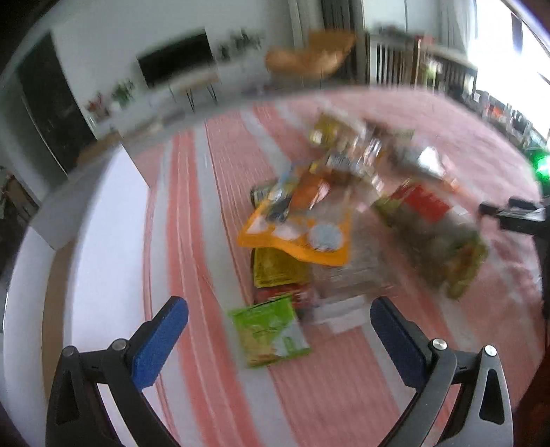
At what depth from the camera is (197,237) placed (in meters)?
0.257

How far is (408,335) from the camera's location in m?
0.065

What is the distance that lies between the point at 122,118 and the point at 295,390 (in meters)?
3.237

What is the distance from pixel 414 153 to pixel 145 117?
301.6 centimetres

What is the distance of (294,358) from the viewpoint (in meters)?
0.157

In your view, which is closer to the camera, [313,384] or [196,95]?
[313,384]

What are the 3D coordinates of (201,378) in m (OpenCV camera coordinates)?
(-0.068, 0.140, 0.152)

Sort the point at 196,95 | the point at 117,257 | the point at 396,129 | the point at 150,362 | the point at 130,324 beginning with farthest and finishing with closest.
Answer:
the point at 196,95 > the point at 396,129 > the point at 117,257 > the point at 130,324 > the point at 150,362

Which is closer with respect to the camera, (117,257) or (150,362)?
(150,362)

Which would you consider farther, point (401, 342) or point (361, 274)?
point (361, 274)

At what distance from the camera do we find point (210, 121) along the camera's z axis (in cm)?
49.2

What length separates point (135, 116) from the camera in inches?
84.53

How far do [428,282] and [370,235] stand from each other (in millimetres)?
84

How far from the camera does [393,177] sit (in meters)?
0.273

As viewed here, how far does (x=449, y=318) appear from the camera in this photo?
0.145 m

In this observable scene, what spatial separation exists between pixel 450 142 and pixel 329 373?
0.477 metres

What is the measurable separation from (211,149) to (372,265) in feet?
1.143

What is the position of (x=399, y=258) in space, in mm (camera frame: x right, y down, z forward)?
(130, 35, 197)

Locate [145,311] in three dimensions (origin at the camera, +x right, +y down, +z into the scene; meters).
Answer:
(-0.149, 0.098, 0.201)

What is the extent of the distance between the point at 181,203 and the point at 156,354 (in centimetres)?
26.7

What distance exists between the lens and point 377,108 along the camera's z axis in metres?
0.431

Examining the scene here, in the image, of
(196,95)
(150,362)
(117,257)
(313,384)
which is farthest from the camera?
(196,95)

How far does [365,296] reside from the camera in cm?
18.1
